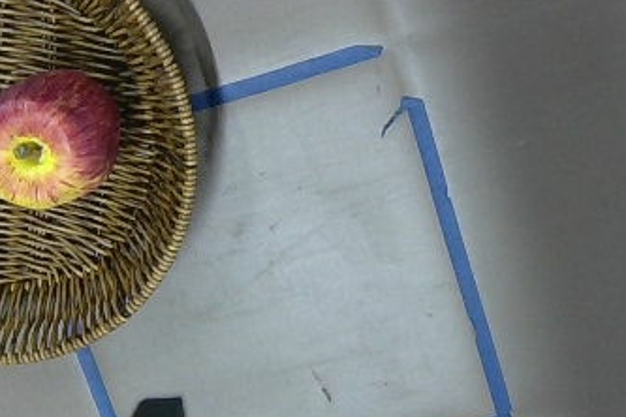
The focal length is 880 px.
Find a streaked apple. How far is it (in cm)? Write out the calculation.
Position in the image: (49, 128)
Edge pixels: (29, 77), (70, 200)
Span in the image = sqrt((70 - 29)^2 + (200 - 77)^2) = 130 px
Actual span: about 6.4 cm
Distance from the camera = focal length * actual span / span in the image = 880 * 6.4 / 130 = 43.3 cm
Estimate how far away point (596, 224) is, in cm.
49.4
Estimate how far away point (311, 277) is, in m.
0.513
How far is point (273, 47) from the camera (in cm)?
48.1
